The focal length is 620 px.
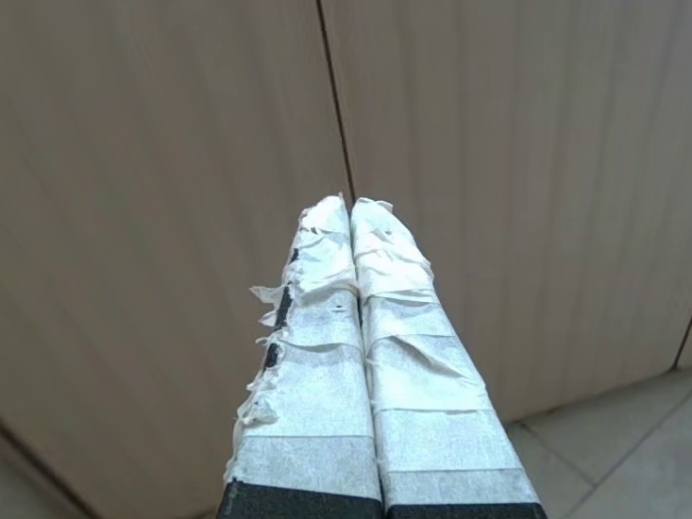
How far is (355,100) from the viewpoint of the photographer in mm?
478

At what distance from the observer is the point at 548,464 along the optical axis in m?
0.90

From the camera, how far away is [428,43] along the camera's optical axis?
18.22 inches

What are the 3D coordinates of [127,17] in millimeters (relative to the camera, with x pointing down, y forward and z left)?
(-158, 388, 143)

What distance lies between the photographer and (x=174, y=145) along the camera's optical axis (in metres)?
0.46

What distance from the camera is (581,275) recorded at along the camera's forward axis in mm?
711

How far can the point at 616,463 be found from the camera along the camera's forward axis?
0.89m

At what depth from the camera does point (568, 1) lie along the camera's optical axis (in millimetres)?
471

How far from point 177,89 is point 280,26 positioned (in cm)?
8.6

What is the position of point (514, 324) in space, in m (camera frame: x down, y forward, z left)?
(0.077, 0.745, -0.198)

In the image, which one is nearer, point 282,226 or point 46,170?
point 46,170

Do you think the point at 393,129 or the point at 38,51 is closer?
the point at 38,51

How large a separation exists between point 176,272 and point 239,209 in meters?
0.09

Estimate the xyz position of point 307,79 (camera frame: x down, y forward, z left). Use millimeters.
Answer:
(-134, 454, 29)

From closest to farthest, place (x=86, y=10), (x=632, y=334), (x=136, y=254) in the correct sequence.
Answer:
(x=86, y=10)
(x=136, y=254)
(x=632, y=334)

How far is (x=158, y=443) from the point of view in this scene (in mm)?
717

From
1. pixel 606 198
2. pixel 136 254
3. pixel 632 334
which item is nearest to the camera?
pixel 136 254

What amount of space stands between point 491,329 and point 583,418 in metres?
0.32

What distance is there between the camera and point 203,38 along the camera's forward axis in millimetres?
412

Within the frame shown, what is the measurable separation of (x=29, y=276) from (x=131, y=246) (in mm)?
91

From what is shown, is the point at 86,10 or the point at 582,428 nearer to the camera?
the point at 86,10

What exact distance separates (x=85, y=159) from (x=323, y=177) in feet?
0.63

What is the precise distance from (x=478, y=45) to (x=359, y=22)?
0.10m
